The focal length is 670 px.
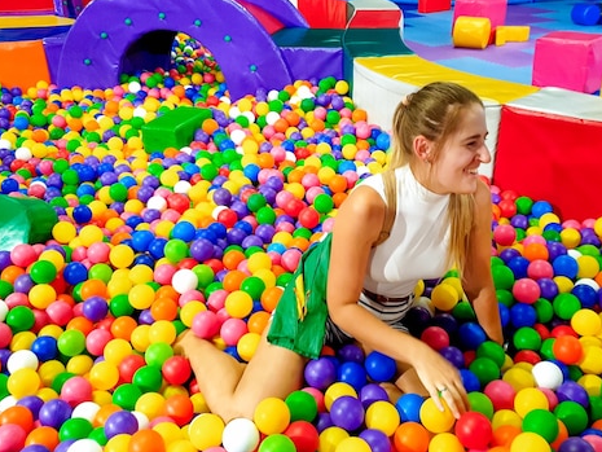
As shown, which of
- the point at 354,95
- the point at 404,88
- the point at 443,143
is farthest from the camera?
the point at 354,95

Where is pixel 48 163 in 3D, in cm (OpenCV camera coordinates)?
(-98, -24, 263)

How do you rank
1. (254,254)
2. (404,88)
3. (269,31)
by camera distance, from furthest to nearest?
(269,31) > (404,88) > (254,254)

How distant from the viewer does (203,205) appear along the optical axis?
2197mm

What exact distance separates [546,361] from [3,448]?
1.09 meters

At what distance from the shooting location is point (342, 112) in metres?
2.93

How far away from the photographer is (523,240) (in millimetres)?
1937

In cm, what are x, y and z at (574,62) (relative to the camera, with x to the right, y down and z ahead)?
(137, -82, 331)

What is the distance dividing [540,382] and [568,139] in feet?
3.04

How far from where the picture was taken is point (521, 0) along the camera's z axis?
6819 mm

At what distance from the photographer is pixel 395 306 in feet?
4.61

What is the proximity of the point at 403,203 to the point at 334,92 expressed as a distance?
1.98 metres

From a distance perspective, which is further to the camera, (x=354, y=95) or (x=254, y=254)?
(x=354, y=95)

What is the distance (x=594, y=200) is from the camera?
2043 mm

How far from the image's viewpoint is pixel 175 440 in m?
1.23

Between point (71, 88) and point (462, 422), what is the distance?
3.00 metres

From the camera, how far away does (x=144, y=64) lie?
3716mm

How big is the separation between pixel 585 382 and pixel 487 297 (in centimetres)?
28

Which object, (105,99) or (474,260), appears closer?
(474,260)

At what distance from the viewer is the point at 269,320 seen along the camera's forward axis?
1495 millimetres

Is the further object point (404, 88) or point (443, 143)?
point (404, 88)

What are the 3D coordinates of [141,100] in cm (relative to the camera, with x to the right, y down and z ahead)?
(-79, -63, 337)

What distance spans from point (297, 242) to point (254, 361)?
647 millimetres
